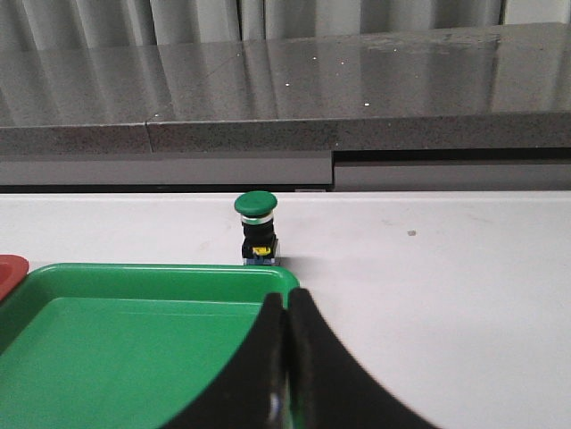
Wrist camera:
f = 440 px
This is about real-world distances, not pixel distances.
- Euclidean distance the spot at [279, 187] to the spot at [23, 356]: 0.334 m
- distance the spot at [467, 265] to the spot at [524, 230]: 0.092 m
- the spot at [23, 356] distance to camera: 0.349 m
